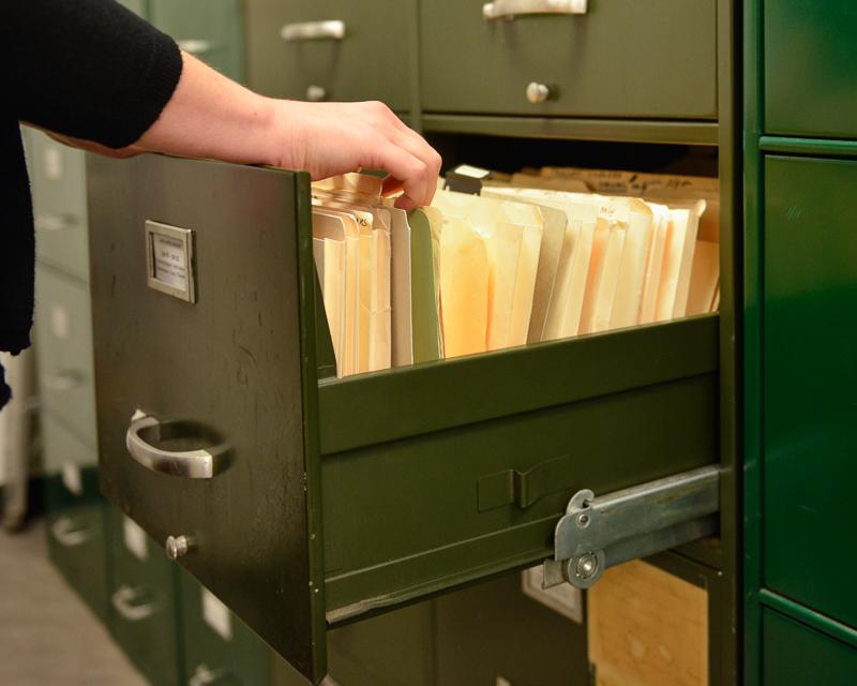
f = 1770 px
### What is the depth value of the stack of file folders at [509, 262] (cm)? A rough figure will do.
125 cm.

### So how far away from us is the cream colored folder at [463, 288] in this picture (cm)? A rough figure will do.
125 cm.

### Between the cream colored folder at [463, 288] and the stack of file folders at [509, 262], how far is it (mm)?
38 mm.

